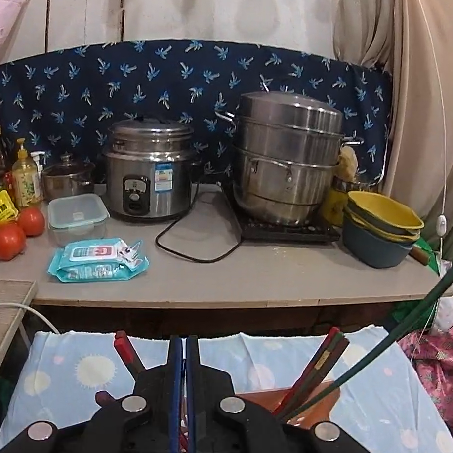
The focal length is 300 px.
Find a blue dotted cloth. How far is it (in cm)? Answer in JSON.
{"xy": [404, 424], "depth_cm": 33.9}
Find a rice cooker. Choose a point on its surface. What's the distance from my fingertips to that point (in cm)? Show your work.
Where the fingertips would meet: at (183, 344), depth ≈ 13.1 cm
Rice cooker: at (151, 159), depth ≈ 70.5 cm
Forward = object depth − fingertip depth = 70.5 − 13.1 = 57.4 cm
Right of the fingertips ≈ -7.8 cm
Down from the fingertips ≈ -29.1 cm
Total distance = √(forward² + right² + down²) = √(57.4² + (-7.8)² + (-29.1)²) = 64.8 cm
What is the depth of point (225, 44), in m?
0.771
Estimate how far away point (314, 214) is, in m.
0.740
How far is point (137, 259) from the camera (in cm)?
61.9
